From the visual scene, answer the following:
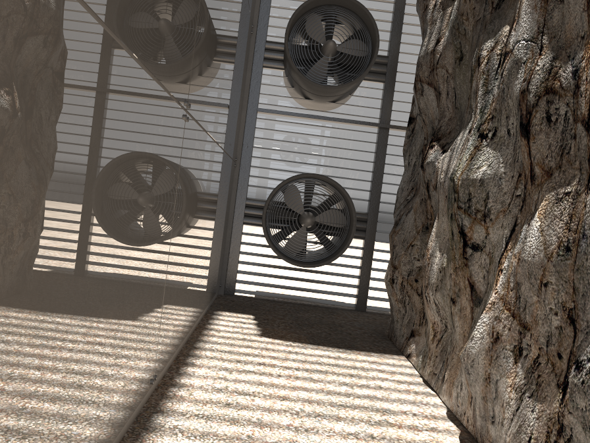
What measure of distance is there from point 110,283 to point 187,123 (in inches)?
88.9

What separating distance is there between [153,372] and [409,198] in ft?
17.1

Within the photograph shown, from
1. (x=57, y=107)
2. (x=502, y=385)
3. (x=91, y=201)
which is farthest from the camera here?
(x=502, y=385)

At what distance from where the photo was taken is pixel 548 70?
15.2 feet

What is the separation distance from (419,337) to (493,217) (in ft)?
9.93

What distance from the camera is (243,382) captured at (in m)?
5.94

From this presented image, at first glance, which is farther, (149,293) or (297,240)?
(297,240)

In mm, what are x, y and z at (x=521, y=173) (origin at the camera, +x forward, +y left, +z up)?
(4995, -1919, 410)

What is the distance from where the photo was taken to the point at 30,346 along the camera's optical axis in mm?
2236

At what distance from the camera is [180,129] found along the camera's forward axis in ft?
15.9

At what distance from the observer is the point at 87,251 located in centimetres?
279

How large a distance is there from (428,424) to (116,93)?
412cm

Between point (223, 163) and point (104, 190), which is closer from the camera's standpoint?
point (104, 190)

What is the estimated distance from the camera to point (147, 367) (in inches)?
186

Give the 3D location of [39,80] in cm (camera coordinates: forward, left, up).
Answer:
(201, 89, 49)

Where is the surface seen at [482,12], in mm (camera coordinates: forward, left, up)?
(6478, -2073, 2300)

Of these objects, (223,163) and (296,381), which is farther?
(223,163)

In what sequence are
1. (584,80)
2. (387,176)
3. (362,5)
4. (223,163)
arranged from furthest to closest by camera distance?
(387,176)
(362,5)
(223,163)
(584,80)

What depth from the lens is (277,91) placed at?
11295 millimetres

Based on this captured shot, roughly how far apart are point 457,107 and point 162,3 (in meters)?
4.65

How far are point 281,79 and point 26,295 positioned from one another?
31.7ft

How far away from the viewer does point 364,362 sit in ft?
24.3

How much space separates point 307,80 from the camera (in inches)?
387
